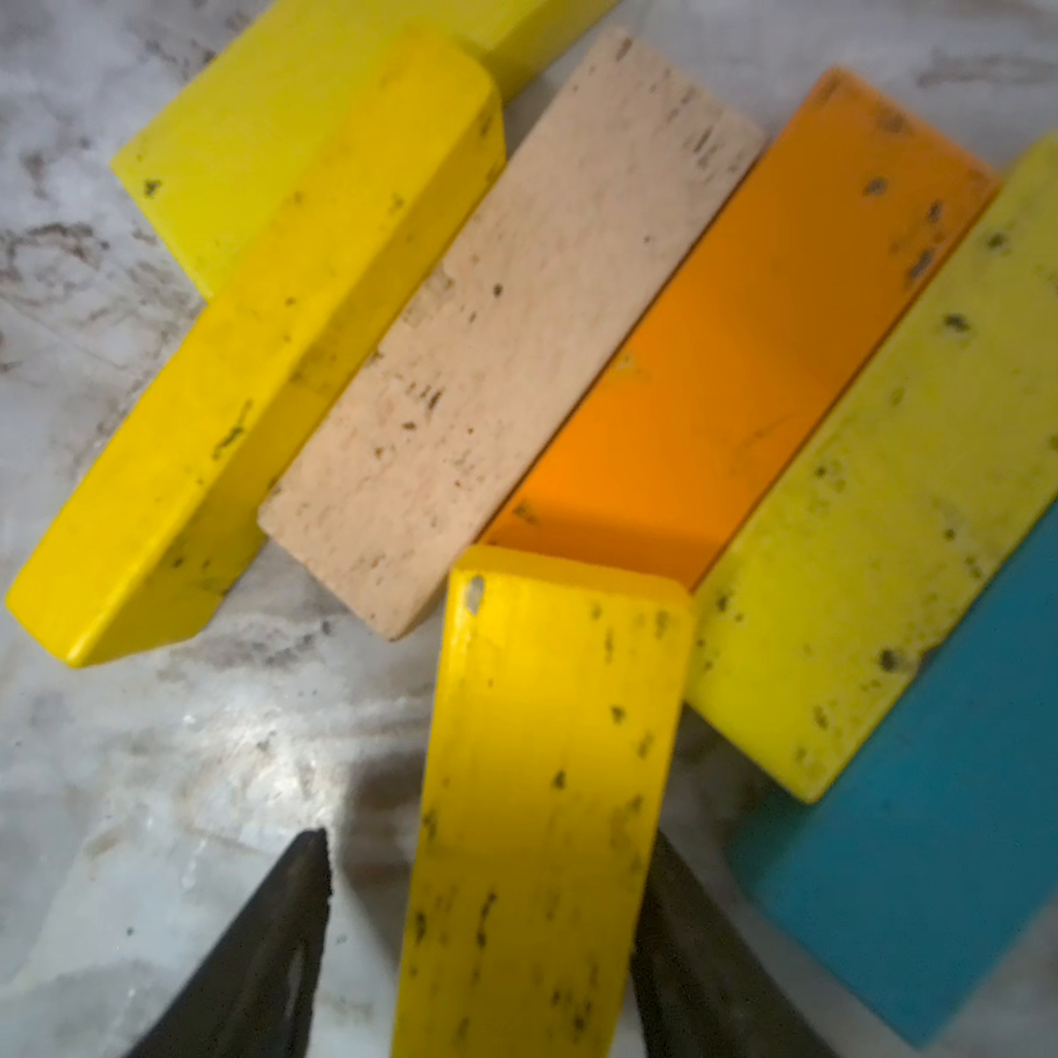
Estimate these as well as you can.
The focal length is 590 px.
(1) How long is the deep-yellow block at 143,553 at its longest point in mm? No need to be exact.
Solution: ~89mm
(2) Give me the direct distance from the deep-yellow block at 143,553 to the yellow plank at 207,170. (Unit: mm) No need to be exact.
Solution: ~57mm
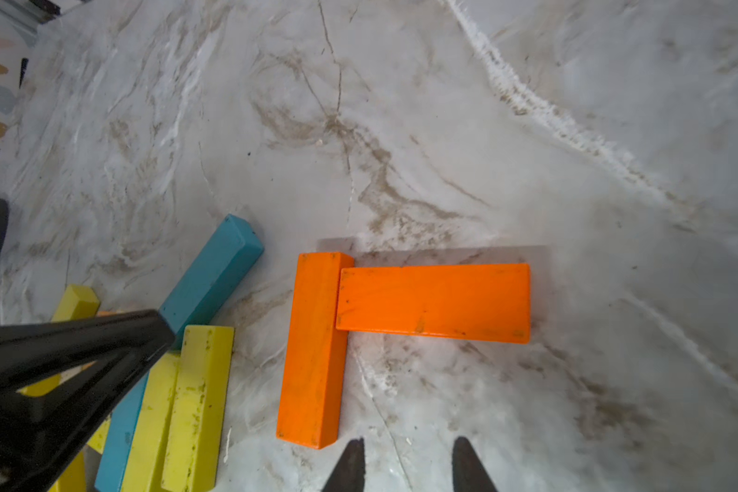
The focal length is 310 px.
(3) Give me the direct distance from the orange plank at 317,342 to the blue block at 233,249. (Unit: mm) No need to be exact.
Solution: ~87mm
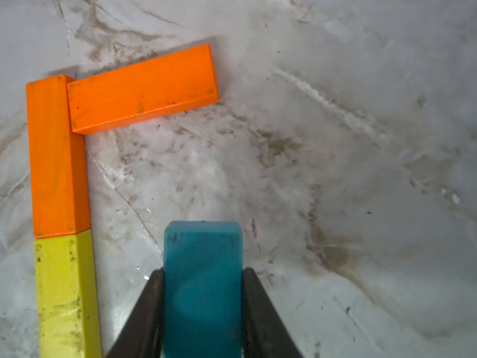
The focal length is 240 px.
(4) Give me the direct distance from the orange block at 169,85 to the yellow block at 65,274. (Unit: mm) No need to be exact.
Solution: ~114mm
